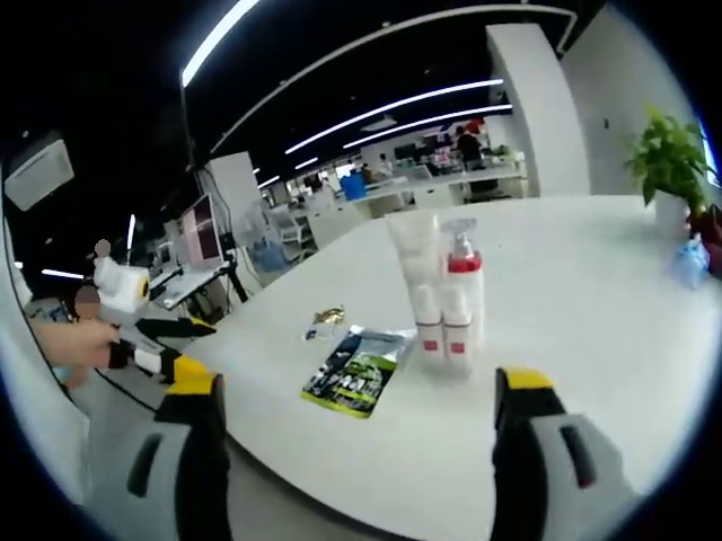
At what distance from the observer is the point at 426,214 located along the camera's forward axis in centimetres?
24.1

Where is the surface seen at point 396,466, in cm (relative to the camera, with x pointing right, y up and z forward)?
(3.6, -18.8, 16.4)

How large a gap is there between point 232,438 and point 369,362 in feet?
0.754

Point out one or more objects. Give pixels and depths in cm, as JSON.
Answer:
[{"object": "pump bottle", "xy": [464, 282], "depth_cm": 23.1}, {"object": "tube", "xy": [413, 265], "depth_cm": 26.6}, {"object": "small bottles", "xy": [430, 327], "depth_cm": 23.2}]

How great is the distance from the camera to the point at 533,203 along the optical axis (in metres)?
0.774

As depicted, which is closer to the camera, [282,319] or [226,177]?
[282,319]

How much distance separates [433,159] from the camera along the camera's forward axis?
173.73 inches

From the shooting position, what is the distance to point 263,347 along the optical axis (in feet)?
1.414

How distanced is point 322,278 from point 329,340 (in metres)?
0.313

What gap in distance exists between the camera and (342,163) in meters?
5.380

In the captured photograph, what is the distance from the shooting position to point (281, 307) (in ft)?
1.942

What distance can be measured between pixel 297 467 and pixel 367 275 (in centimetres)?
48.4

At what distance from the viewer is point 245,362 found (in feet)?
1.292

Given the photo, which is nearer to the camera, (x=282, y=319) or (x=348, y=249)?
(x=282, y=319)

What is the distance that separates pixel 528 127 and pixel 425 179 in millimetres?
1774

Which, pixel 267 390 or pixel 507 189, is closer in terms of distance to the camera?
pixel 267 390

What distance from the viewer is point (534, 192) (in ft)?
6.883

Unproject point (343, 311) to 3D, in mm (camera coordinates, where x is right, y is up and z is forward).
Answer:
(-31, -87, 476)
